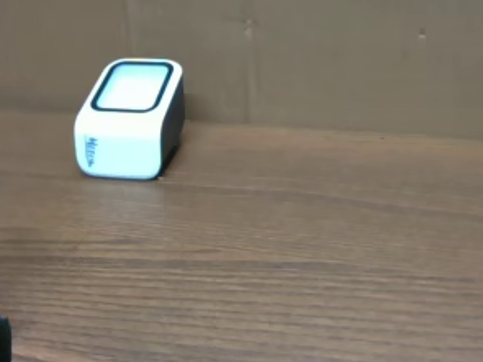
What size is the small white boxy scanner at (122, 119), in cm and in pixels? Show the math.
True span ≈ 11.1 cm
Opposite edges: (76, 119), (184, 119)
Span in the image = 184 − 76 = 108 px
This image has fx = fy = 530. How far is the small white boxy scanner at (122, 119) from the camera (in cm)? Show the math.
Depth = focal length × true span / span in the image = 530 × 11.1 / 108 = 54.5 cm
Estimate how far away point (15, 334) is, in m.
0.343
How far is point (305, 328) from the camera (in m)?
0.343
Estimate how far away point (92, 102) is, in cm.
53.6
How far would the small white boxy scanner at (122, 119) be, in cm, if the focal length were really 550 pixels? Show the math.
Depth = focal length × true span / span in the image = 550 × 11.1 / 108 = 56.5 cm
